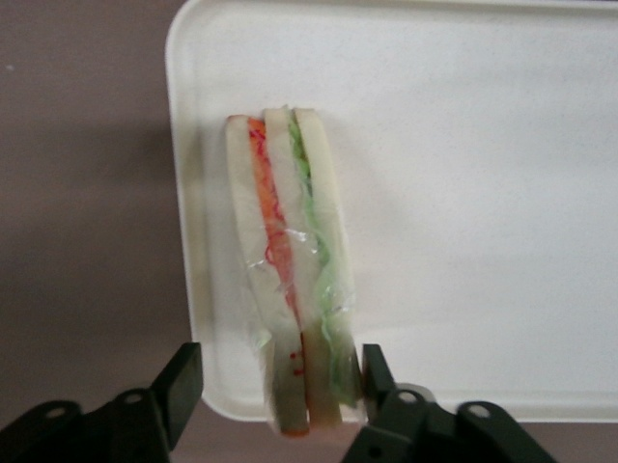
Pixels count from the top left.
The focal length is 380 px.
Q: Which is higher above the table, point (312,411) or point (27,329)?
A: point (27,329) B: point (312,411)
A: B
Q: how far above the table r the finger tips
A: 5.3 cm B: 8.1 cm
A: B
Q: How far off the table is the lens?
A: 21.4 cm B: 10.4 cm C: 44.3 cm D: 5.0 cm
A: A
